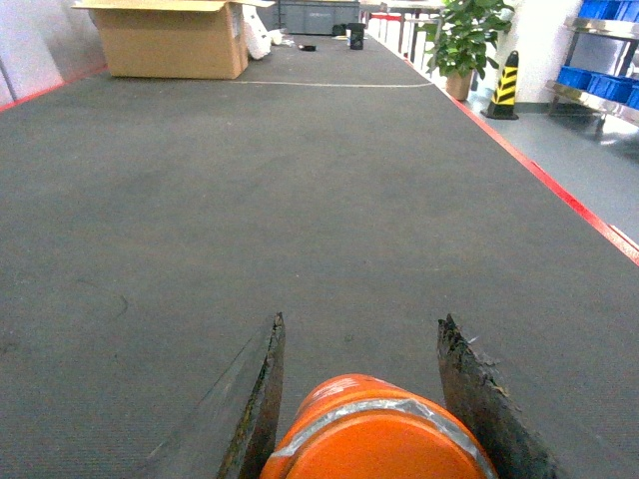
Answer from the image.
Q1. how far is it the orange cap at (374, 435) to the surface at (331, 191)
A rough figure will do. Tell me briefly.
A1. It comes to 0.66 m.

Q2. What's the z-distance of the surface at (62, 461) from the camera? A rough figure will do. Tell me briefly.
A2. I'd estimate 0.30 m.

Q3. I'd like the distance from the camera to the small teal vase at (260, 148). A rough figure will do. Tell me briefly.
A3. I can't answer that: there isn't a small teal vase in the photo.

